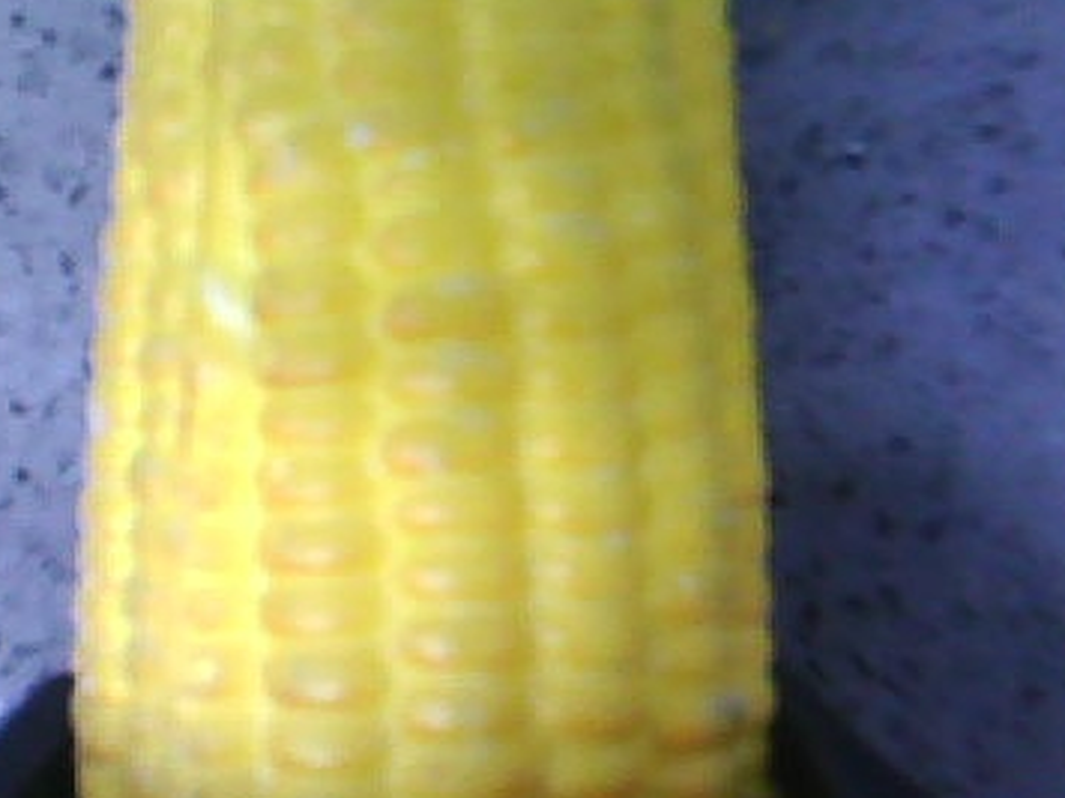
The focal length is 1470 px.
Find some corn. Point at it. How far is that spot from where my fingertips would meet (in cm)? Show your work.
Where the fingertips would meet: at (419, 778), depth ~ 11.7 cm
Corn: at (423, 700), depth ~ 8.2 cm
Forward = object depth - fingertip depth = 8.2 - 11.7 = -3.5 cm
Right of the fingertips ~ -0.1 cm
Down from the fingertips ~ -1.4 cm
Distance = sqrt(forward**2 + right**2 + down**2) = sqrt((-3.5)**2 + (-0.1)**2 + (-1.4)**2) = 3.8 cm
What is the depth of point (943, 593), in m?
0.14
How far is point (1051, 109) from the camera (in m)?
0.14
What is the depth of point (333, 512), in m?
0.08
